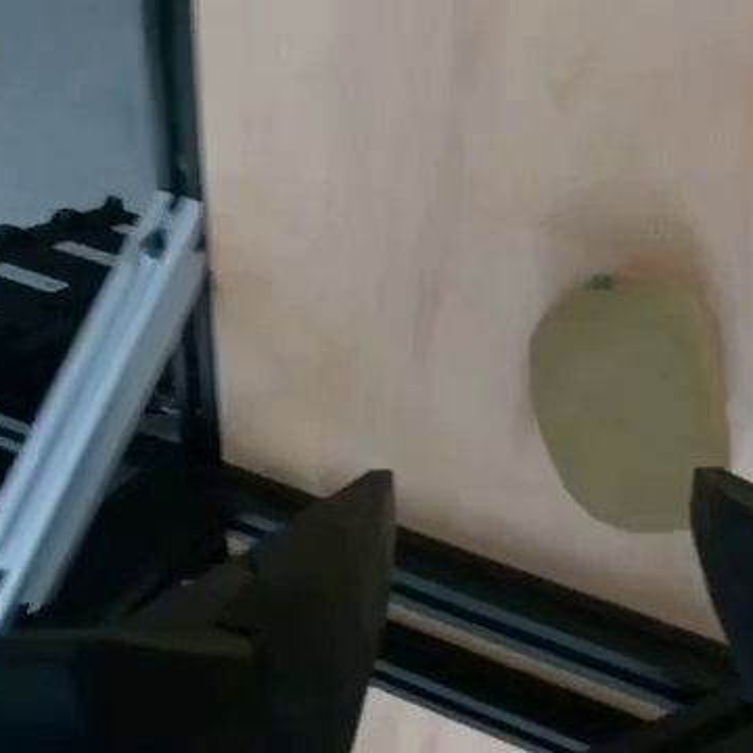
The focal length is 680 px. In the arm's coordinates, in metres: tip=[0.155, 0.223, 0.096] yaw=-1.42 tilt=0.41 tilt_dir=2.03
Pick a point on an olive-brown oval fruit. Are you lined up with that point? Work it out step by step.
Olive-brown oval fruit: at (628, 398)
Where the gripper would land: (620, 346)
Error right in the picture ≈ 0.004 m
Error up in the picture ≈ -0.012 m
Picture right, in the arm's axes = (cos(yaw), sin(yaw)) = (cos(-1.42), sin(-1.42)) = (0.150, -0.989)
Picture up, in the arm's axes = (-sin(yaw), cos(yaw)) = (0.989, 0.150)
Move = error right × picture right + error up × picture up = 0.004 × (0.150, -0.989) + (-0.012) × (0.989, 0.150) = (-0.011, -0.006) m
New position = tip + move = (0.155, 0.223) + (-0.011, -0.006) = (0.144, 0.217) m
Distance to move = √((-0.011)² + (-0.006)²) = 0.013 m
Lined up (within 0.02 m)? 0.013 < 0.02, so yes
